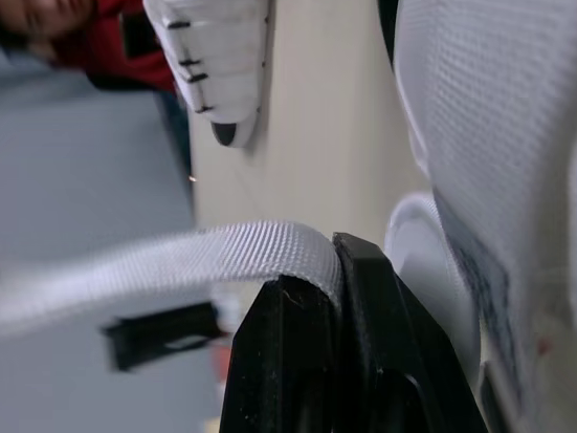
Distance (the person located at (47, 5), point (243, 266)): 41.2 inches
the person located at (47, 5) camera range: 34.1 inches
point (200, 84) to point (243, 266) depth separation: 9.5 inches
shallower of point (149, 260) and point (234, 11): point (149, 260)
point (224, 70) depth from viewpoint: 12.2 inches
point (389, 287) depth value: 2.6 inches
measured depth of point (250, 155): 16.9 inches
